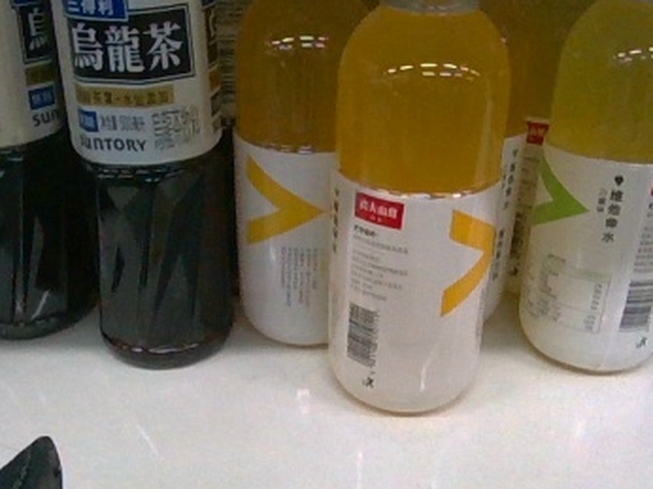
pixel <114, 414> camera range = 32 centimeters
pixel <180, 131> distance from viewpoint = 30 centimeters
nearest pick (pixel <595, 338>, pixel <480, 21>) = pixel <480, 21>
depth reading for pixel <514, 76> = 31 centimeters
